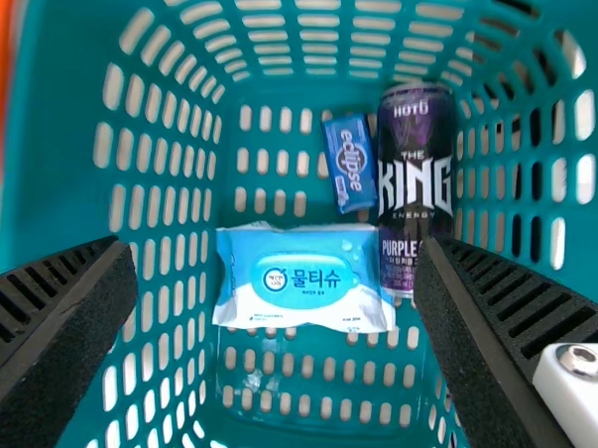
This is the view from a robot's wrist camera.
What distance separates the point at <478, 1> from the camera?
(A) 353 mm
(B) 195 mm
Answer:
B
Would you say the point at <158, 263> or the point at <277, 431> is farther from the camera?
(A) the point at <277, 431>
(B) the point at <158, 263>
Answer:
A
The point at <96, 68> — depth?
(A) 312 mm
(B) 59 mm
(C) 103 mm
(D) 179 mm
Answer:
D
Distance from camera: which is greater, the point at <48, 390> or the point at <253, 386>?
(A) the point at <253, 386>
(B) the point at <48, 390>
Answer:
A
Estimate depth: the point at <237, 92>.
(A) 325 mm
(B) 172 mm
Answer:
A
